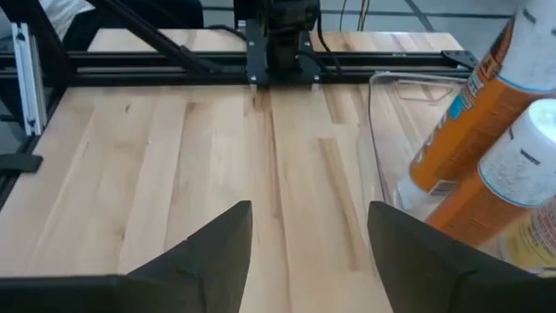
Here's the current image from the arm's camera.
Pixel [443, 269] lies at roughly 0.065 meters from the camera.
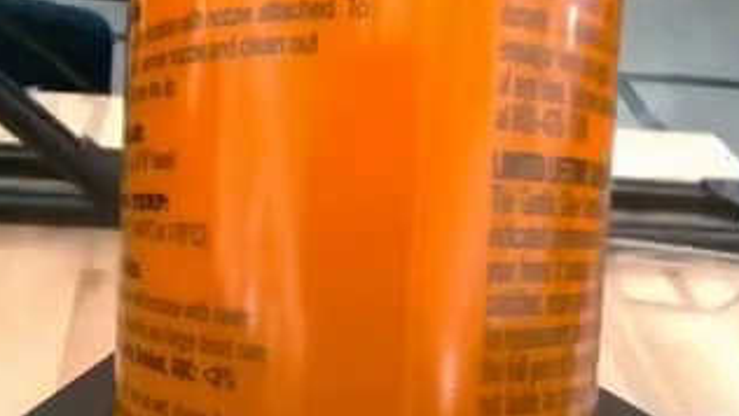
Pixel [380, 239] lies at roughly 0.062 meters from the camera.
